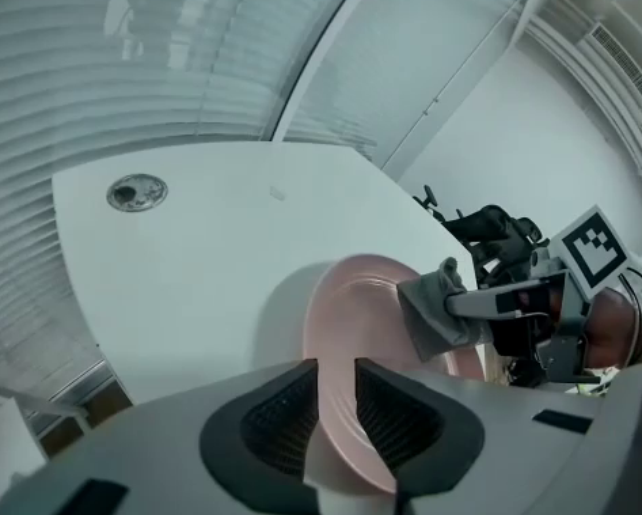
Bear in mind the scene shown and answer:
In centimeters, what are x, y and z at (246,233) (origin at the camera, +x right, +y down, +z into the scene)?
(-8.3, -2.7, 22.1)

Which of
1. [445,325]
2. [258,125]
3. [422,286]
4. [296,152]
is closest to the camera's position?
[445,325]

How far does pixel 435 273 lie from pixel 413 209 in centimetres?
40.9

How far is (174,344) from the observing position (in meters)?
0.124

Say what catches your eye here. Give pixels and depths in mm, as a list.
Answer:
- plate [354, 321]: 206 mm
- cloth [436, 315]: 207 mm

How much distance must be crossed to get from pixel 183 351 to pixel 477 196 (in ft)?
8.543

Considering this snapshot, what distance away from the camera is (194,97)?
234 mm

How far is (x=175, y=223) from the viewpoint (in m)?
0.183

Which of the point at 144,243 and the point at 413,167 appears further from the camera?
the point at 413,167

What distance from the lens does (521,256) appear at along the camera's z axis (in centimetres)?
142.7

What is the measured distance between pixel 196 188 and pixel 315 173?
0.784ft

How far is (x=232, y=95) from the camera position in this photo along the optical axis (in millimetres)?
277

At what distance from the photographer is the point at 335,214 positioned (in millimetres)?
334

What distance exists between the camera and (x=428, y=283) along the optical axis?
22.6cm

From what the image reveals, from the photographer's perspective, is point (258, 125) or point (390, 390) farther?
point (258, 125)

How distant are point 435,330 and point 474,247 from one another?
6.257 feet

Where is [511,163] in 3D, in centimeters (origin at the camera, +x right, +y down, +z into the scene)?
(195.7, -99.3, 152.6)

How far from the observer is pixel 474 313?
0.569 ft
